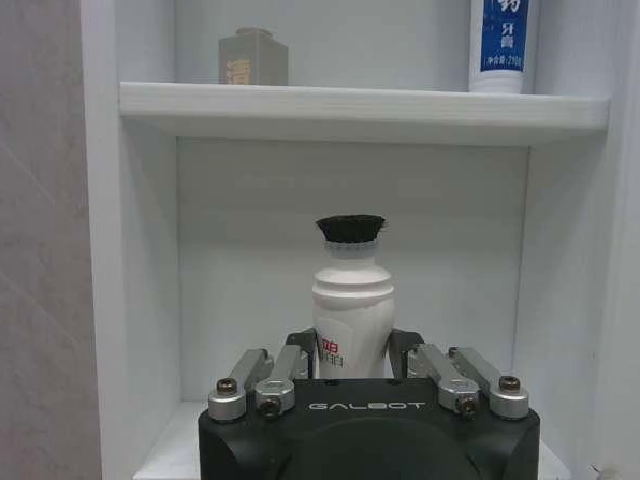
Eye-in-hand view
What distance separates the white bottle at (352,305) from the camera? [millimetres] A rough figure will do. Number only.
187
Is the surface at (455,142) less than 200 mm away from where the picture was taken? Write 1 for yes and 0 for no.
0
Any idea how far the surface at (15,58) is from the white bottle at (352,305)? [millimetres] A rough figure will do. Number only.
328
I want to know how far the surface at (606,390) is from the camera. [millimetres] A rough figure will do. Number only.
223
What's the range from the camera to the surface at (83,208)? [millimetres] A rough figure will do. Number only.
336
which of the surface at (542,358) and the surface at (617,432) does the camera see from farther away
surface at (542,358)
How far does the surface at (318,25) lie from the point of view of this shot? [millimetres] A rough figure will do. Number only.
309
What is the Euclidean distance between the surface at (455,142) and the surface at (617,432)? [millimetres] A rough figure will do. Number only.
205
